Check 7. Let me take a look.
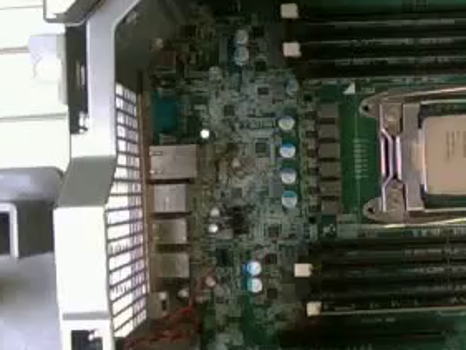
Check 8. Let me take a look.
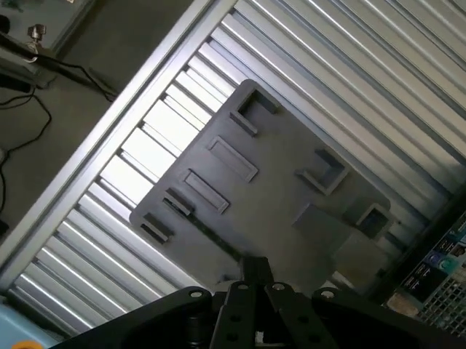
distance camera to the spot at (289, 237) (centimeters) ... 31.8
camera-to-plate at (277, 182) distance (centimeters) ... 31.3
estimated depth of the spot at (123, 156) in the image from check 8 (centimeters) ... 32.2
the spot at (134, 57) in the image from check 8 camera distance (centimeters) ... 112.4
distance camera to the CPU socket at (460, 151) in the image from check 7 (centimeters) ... 34.1
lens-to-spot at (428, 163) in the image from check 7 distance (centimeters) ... 34.3
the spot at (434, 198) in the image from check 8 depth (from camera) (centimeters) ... 32.4
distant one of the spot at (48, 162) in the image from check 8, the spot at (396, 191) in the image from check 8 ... spot at (48, 162) in the image from check 8
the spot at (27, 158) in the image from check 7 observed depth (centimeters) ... 39.1
